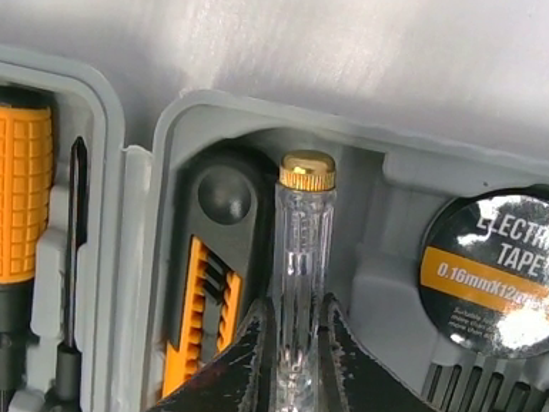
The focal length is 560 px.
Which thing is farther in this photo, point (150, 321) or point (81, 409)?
point (81, 409)

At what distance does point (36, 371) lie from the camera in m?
0.184

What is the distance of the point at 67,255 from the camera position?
0.549 feet

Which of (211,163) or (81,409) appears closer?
(211,163)

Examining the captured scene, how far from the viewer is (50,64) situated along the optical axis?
0.149 metres

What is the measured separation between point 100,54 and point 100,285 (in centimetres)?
6.6

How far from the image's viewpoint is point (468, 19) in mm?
136

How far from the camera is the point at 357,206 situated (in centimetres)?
14.3

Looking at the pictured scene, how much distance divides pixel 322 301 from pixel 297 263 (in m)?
0.013

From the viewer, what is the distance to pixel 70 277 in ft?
0.553

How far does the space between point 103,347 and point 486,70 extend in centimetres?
13.0

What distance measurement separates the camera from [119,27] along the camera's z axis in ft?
0.535

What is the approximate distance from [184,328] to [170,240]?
0.026 metres

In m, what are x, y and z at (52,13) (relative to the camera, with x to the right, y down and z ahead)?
(-0.064, -0.055, 0.168)

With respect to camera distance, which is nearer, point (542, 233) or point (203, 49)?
point (542, 233)

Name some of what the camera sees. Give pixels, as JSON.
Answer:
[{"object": "clear tester screwdriver", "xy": [305, 253]}]

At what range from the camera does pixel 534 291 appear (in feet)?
0.423

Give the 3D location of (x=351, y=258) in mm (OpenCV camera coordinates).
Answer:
(20, 14, 145)
